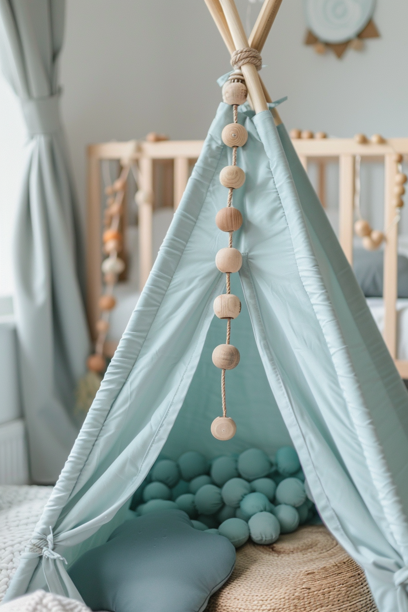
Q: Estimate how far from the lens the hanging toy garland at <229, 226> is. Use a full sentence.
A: The hanging toy garland at <229, 226> lies at roughly 150 centimetres from the camera.
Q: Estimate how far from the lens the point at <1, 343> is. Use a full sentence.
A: The point at <1, 343> lies at roughly 209 centimetres from the camera.
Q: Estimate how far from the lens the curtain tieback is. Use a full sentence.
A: The curtain tieback lies at roughly 214 centimetres from the camera.
